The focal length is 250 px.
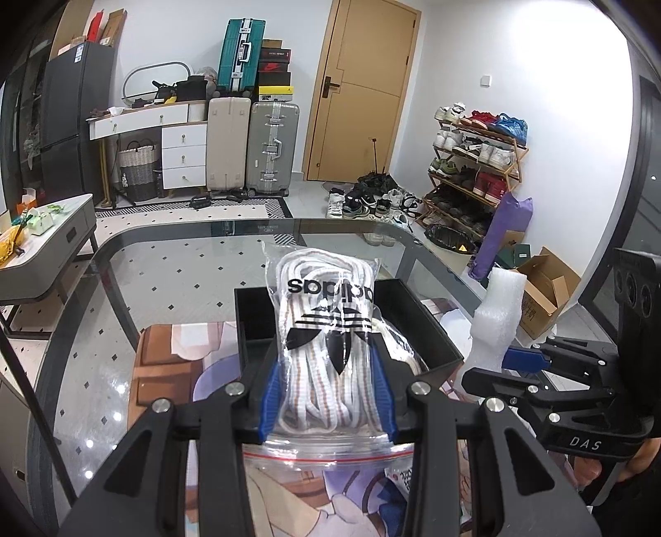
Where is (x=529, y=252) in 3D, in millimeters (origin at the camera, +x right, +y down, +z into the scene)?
(1172, -129, 1140)

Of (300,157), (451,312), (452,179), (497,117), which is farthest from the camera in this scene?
(300,157)

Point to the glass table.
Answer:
(173, 256)

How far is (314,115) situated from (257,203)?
102.9cm

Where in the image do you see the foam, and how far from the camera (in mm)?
(495, 314), 131 mm

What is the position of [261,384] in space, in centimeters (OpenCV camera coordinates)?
(-2.4, 3.9, 8.1)

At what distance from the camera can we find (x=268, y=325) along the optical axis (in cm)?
25.1

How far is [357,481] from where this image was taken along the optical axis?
15.4cm

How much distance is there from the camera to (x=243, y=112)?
1404 mm

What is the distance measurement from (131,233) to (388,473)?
574 mm

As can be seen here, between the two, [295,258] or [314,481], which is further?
[314,481]

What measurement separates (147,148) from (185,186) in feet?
1.486

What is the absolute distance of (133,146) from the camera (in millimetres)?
1458

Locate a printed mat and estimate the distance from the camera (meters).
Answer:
(173, 363), 0.211 meters

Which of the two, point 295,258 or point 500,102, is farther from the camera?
point 500,102

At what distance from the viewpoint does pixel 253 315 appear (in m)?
0.236

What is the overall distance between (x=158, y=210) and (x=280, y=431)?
1845 millimetres

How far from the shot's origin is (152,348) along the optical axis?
0.709ft

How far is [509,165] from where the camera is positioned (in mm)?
1104

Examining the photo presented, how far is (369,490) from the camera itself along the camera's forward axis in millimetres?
148

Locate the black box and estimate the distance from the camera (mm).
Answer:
[256, 314], 236 mm
